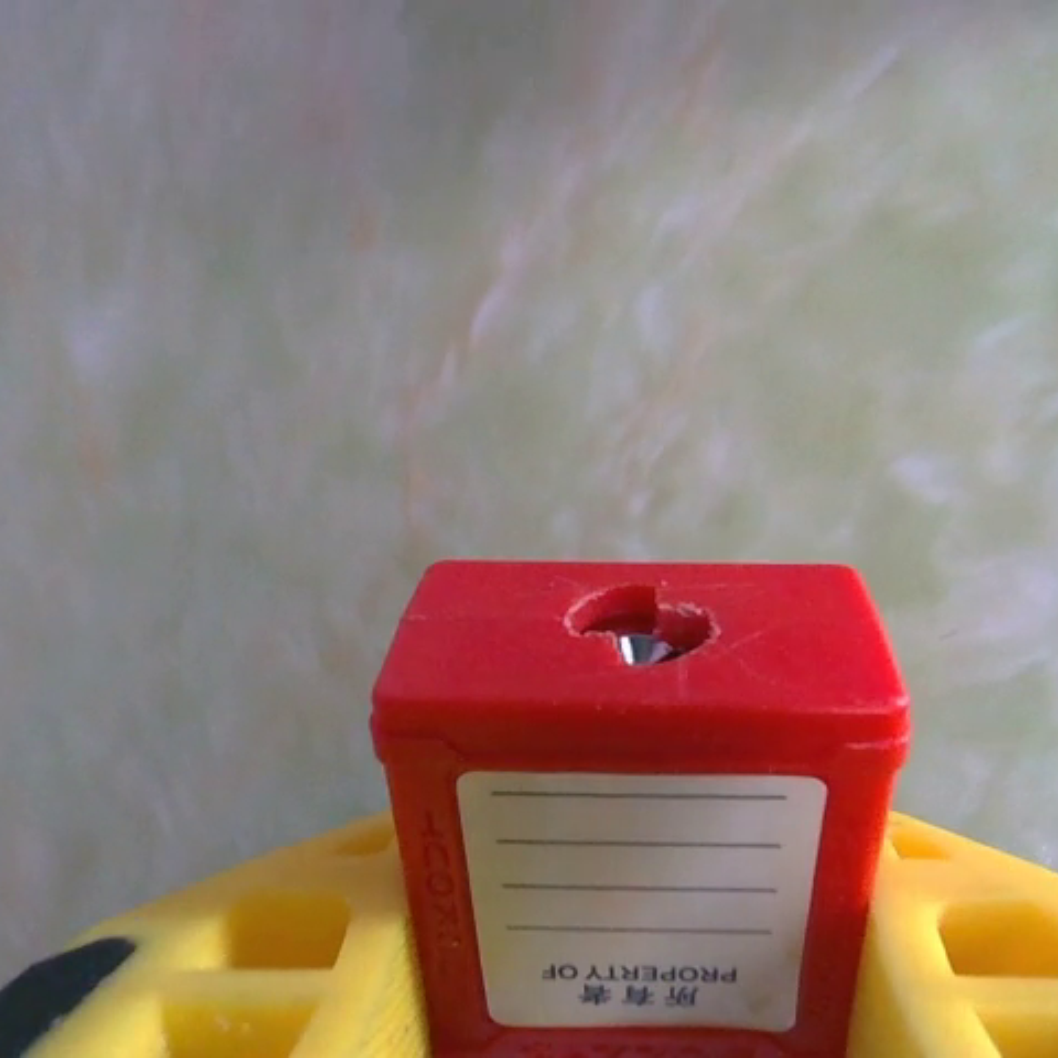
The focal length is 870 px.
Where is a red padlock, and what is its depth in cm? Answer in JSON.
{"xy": [640, 816], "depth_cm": 6.4}
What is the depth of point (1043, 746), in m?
0.228
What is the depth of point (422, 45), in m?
0.302
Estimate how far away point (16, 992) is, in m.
0.056
